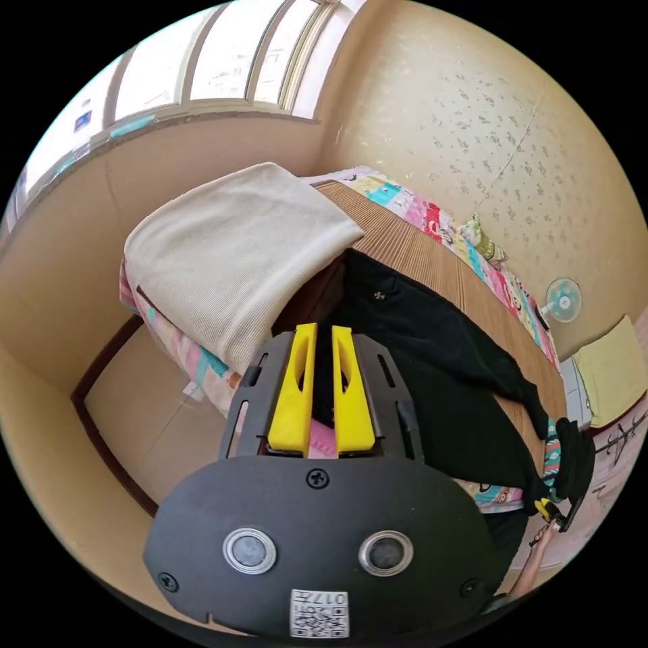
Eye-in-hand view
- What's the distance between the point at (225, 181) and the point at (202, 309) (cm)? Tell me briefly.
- The point at (225, 181) and the point at (202, 309) sit about 29.7cm from each other.
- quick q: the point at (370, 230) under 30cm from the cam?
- No.
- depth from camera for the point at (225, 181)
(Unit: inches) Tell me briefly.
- The estimated depth of the point at (225, 181) from the camera is 11.3in.
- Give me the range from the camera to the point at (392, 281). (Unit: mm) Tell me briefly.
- Seen from the camera, the point at (392, 281) lies at a depth of 483mm.
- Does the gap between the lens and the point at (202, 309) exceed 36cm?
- No.
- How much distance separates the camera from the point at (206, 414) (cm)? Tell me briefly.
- Measured from the camera, the point at (206, 414) is 77.6cm away.
